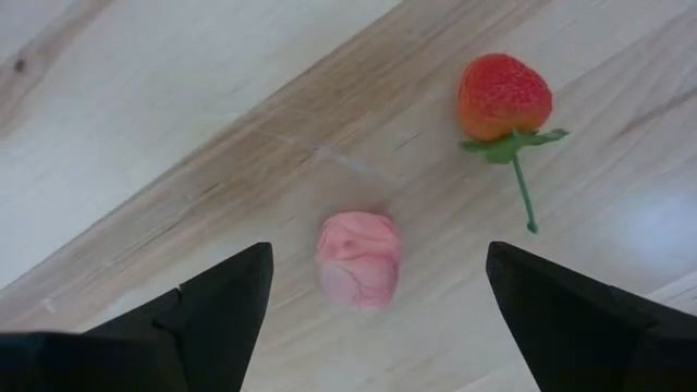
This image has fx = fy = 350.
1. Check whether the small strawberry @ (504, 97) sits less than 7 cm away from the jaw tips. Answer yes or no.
yes
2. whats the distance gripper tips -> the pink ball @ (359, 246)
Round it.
The gap from the gripper tips to the pink ball @ (359, 246) is around 0.01 m.
